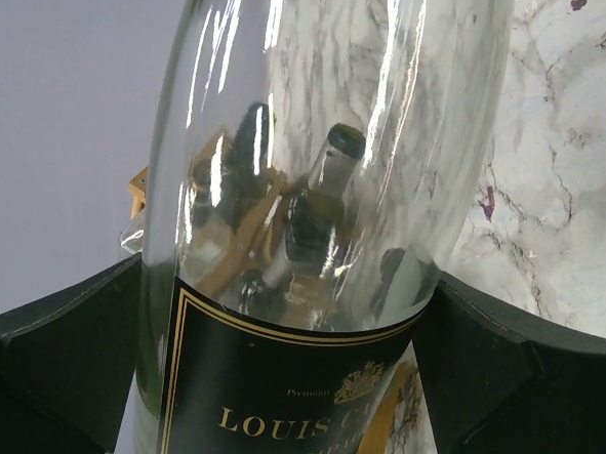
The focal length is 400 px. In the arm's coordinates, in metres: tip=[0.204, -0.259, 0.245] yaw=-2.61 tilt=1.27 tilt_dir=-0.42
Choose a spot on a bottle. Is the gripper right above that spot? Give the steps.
Bottle: at (271, 352)
Going straight down, the gripper lands at: (596, 244)
Gap right in the picture ≈ 0.054 m (measured in the arm's xy plane; from this camera angle, the point appears left of the landing spot)
Gap up in the picture ≈ -0.012 m
Picture right, in the arm's axes = (cos(yaw), sin(yaw)) = (cos(-2.61), sin(-2.61)) = (-0.862, -0.507)
Picture up, in the arm's axes = (-sin(yaw), cos(yaw)) = (0.507, -0.862)
Move = gap right × picture right + gap up × picture up = 0.054 × (-0.862, -0.507) + (-0.012) × (0.507, -0.862) = (-0.053, -0.017) m
New position = tip + move = (0.204, -0.259) + (-0.053, -0.017) = (0.151, -0.276) m
Distance to move = √((-0.053)² + (-0.017)²) = 0.056 m
Lined up (within 0.02 m)? 0.056 ≥ 0.02, so no
